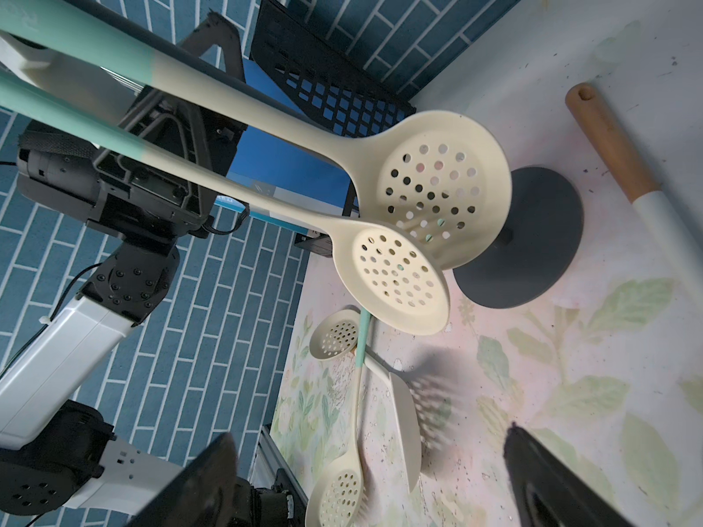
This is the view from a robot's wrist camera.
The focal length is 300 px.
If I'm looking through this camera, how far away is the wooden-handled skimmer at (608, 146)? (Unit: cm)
22.8 cm

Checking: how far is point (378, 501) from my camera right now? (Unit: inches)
14.4 in

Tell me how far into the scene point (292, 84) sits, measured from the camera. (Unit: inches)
17.8 in

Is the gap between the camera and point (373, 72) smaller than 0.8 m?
yep

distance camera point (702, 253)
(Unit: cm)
17.7 cm

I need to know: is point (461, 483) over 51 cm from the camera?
nope

